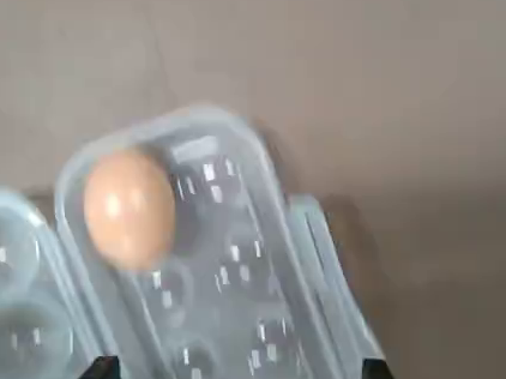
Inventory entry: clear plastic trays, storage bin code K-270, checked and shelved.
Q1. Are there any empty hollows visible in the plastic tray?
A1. Yes, several hollows in the tray are empty.

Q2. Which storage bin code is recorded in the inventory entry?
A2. The recorded storage bin code is K-270.

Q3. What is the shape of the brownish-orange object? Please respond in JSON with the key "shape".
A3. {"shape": "oval"}

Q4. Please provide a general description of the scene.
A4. A single light brown egg sits near one corner of a clear plastic tray with rounded hollows. Part of another clear plastic piece with round forms is visible at the left, and the items rest on a plain brownish surface. The image is somewhat blurry, and small dark tips appear along the bottom edge.

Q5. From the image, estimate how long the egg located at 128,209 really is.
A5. ~6.1 centimetres.

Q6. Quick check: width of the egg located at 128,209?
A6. ~4.3 centimetres.

